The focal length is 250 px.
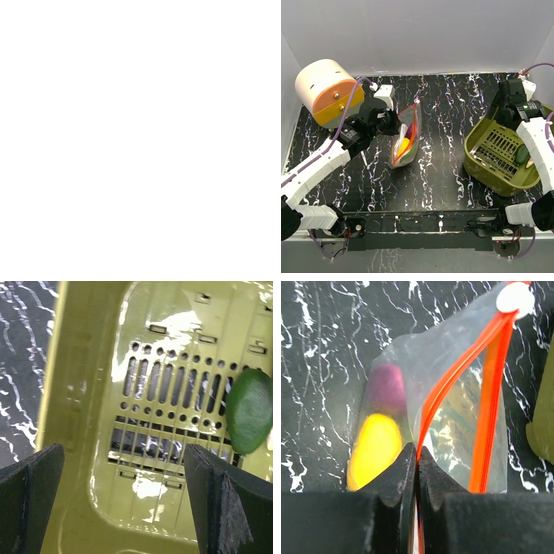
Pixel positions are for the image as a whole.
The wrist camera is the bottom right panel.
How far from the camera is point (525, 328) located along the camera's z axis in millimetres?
457

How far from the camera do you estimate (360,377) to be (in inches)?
14.29

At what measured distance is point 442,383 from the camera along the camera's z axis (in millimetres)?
128

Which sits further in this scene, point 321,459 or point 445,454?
point 445,454

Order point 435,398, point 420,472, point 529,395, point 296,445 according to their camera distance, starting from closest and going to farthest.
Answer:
point 420,472, point 435,398, point 296,445, point 529,395

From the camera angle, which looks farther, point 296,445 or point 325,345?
point 325,345

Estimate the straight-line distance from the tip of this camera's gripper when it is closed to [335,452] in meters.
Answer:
0.223

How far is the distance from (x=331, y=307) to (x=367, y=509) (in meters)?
0.390

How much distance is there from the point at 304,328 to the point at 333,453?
18.3cm

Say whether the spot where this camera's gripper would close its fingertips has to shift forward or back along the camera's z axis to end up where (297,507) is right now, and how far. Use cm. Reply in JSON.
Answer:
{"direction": "back", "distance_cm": 11.6}

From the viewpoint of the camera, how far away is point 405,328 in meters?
0.393

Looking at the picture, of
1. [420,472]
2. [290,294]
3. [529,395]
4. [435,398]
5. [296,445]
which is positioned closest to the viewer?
[420,472]

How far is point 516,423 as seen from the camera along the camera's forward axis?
0.423 metres

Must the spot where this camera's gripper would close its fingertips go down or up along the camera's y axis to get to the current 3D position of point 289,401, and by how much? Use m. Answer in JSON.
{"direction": "up", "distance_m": 0.042}

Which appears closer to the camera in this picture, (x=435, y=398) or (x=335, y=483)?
(x=435, y=398)

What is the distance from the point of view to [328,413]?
13.54 inches

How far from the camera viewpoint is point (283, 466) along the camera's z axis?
32.0cm

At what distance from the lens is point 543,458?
427 mm

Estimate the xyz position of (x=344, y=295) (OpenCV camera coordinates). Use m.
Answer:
(-0.111, -0.185, 0.374)

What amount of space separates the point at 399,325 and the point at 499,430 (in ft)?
0.774

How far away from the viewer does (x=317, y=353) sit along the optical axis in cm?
35.1

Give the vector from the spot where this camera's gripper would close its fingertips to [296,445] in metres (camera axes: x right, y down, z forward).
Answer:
(-0.161, 0.017, 0.179)

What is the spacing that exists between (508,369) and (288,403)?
356mm

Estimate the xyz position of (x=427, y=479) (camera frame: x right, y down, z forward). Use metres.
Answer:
(0.004, 0.023, 0.091)

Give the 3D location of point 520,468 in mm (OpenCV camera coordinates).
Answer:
(174, 85, 413)

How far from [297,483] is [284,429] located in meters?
0.073

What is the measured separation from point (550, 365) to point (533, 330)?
0.099 metres
